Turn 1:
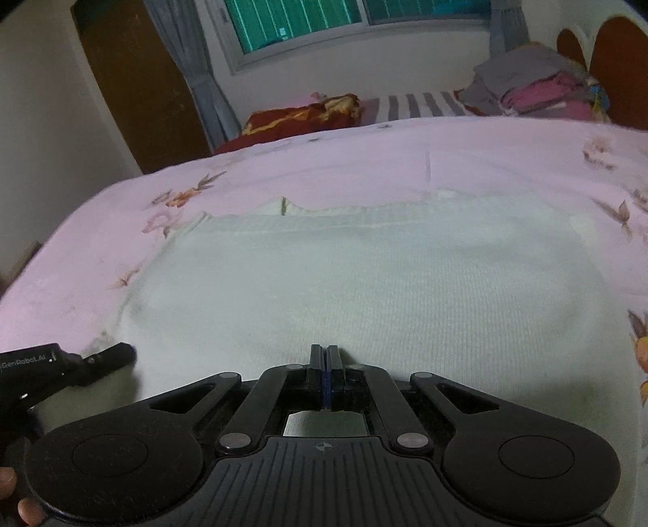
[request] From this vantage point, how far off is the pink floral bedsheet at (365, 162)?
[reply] That's 30.3 centimetres.
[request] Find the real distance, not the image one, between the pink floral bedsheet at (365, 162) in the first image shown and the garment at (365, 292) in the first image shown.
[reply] Straight line: 18.8 centimetres.
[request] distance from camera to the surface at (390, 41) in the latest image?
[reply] Looks like 118.5 centimetres.
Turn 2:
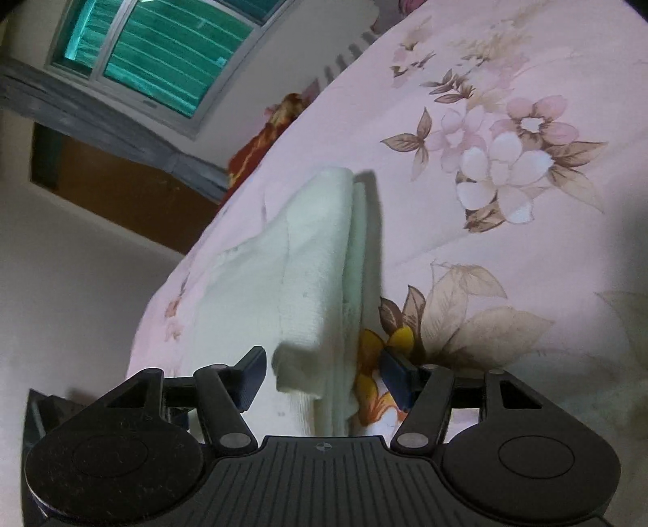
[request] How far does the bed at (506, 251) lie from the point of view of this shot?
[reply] About 11.8 centimetres from the camera.
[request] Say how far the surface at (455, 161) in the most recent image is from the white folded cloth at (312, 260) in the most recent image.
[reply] I'd say 10.4 centimetres.
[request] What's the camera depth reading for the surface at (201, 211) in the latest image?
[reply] Close to 210.1 centimetres.
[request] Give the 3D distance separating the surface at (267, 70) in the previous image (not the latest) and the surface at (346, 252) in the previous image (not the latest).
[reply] That's roughly 173.3 centimetres.
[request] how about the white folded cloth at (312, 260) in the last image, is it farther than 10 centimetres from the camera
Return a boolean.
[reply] true
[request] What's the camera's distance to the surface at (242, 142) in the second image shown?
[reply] 171.5 centimetres from the camera.
